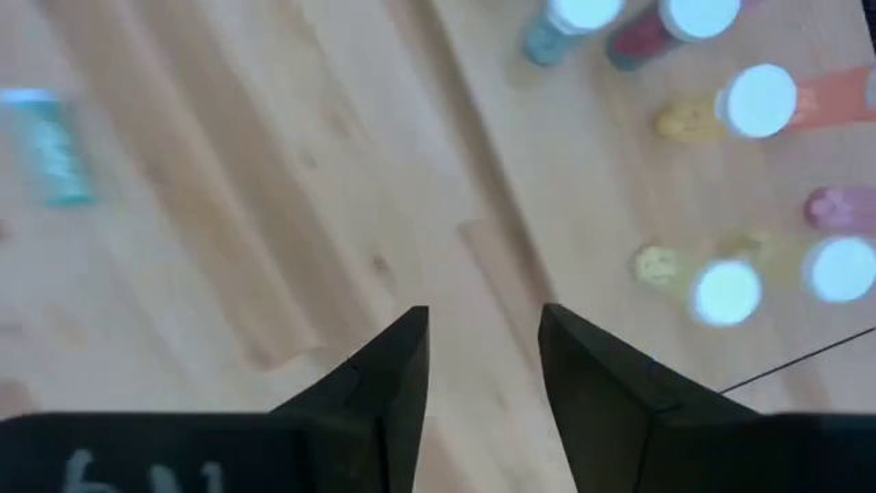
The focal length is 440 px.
Imagine a barrier running down the right edge of the frame. Which would be nearer to it sideways, the cap at 841,259 or the small bottle at 676,22?
Options: the cap | the small bottle
the cap
To slide the small bottle at 676,22 away from the cap at 841,259, which way should I push it, left or right, from the camera's view?
Options: right | left
left
